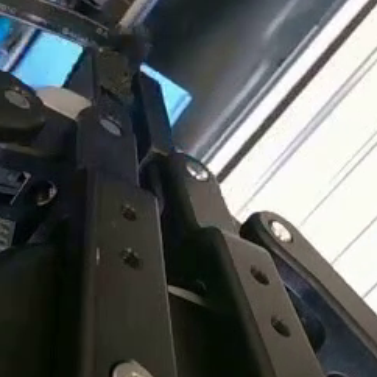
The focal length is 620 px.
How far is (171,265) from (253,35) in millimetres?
137

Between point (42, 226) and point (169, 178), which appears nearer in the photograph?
point (42, 226)

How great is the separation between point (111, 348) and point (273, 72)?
0.14 m

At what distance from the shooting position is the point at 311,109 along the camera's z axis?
38.8cm

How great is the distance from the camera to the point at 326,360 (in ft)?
0.36

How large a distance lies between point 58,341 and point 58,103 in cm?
6.2

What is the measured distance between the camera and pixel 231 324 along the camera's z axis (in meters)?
0.09

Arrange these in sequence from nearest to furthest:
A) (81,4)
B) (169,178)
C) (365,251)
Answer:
(169,178), (81,4), (365,251)

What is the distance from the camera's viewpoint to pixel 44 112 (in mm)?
112

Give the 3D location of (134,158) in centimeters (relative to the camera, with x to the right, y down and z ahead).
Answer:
(-1.0, -0.6, 11.8)

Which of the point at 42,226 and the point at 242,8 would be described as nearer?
the point at 42,226

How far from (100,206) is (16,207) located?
2.5 centimetres

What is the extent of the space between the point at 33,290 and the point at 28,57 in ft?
0.38

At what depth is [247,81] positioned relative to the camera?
21.0cm

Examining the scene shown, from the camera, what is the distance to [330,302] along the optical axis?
0.11 metres

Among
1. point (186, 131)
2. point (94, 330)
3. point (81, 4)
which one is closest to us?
point (94, 330)

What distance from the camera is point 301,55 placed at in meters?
0.19

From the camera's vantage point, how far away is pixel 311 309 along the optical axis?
11.2cm

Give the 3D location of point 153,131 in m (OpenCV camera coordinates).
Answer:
(-0.008, -0.013, 0.135)

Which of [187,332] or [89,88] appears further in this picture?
[89,88]

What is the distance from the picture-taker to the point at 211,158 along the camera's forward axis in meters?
0.20

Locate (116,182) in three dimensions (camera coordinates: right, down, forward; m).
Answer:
(-0.012, -0.001, 0.099)

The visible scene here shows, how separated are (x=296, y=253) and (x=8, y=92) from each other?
60 millimetres
